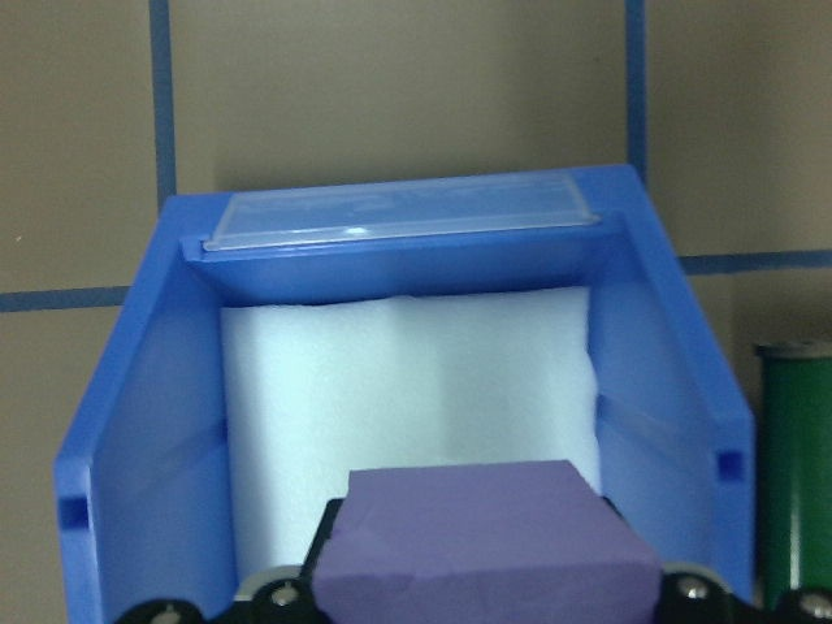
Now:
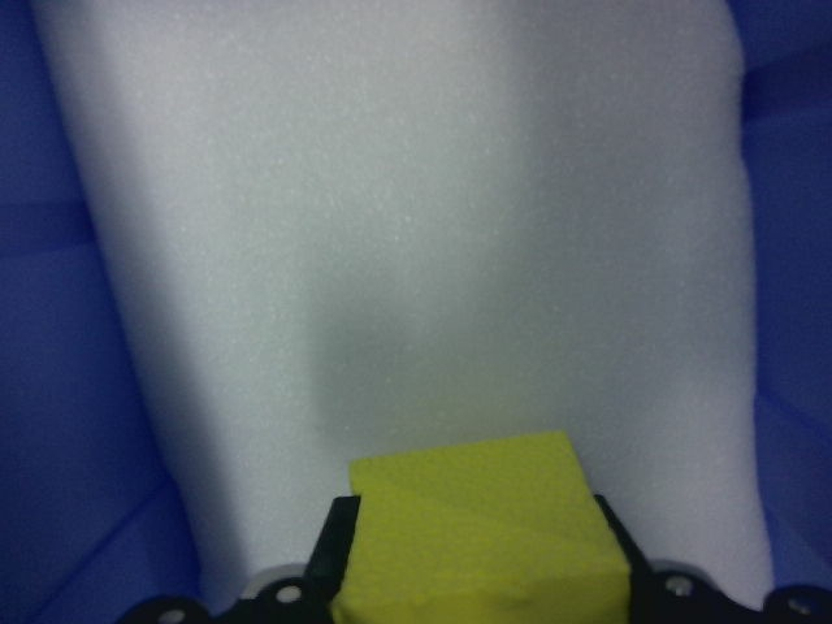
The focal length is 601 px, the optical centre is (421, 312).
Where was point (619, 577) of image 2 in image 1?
on the gripper
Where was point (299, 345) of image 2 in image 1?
hidden
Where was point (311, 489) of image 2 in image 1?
out of view
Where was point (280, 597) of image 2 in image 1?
on the gripper
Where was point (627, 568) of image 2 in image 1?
on the gripper
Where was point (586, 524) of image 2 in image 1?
moved
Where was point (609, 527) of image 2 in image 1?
on the gripper
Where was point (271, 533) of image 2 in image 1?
out of view
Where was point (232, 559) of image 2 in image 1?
out of view
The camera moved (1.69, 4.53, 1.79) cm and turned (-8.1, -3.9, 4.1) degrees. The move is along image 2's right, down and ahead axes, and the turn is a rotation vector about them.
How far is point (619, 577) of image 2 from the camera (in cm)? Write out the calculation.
Match in image 1: it moves with the camera, so can't triangulate
Depth ≈ 11.8 cm
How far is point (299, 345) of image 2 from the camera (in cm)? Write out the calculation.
Match in image 1: hidden, so can't triangulate
Depth ≈ 16.7 cm
